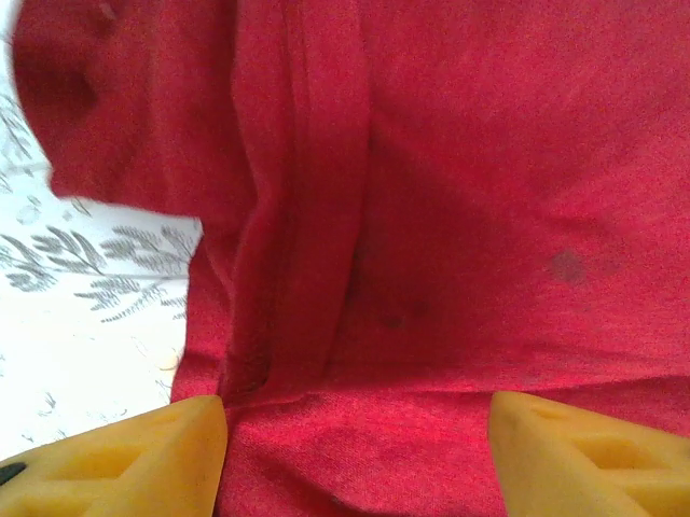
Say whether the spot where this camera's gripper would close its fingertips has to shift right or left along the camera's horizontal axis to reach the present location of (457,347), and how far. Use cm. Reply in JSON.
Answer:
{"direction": "right", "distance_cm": 3.4}

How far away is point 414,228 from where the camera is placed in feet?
0.428

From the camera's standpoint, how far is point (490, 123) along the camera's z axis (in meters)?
0.119

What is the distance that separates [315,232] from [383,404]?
0.063 m

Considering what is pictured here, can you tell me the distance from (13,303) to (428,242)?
16.1cm

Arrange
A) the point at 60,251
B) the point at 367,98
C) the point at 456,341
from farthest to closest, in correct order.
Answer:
the point at 60,251
the point at 456,341
the point at 367,98

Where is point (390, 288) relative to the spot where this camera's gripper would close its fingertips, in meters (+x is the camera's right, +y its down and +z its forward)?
(0.012, -0.025, 0.043)

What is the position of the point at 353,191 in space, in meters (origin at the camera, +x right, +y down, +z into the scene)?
(0.001, -0.020, 0.126)

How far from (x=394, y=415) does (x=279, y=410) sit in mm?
40

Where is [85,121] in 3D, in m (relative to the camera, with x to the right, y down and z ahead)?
(-0.085, -0.045, 0.134)

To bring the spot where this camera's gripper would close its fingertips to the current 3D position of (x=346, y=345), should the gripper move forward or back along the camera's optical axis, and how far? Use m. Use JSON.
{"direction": "forward", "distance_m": 0.050}

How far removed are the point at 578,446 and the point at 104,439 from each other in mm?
80

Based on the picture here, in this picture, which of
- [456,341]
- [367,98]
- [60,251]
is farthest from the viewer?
[60,251]

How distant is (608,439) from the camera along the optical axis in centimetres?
7.0

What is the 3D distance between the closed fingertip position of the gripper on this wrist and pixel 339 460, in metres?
0.065

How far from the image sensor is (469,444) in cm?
14.2

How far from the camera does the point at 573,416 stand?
76 millimetres

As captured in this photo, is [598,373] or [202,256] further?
[202,256]

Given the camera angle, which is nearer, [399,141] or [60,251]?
[399,141]

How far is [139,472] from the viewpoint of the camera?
62 mm

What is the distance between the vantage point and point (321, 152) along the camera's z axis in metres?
0.123

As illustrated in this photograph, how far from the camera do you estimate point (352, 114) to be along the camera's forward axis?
0.119 metres

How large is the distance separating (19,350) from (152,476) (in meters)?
0.143

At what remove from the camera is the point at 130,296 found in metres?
0.159

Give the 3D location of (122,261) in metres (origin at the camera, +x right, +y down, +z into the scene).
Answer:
(-0.086, 0.001, 0.158)

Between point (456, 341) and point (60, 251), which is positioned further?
point (60, 251)

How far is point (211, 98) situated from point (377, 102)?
4.8 centimetres
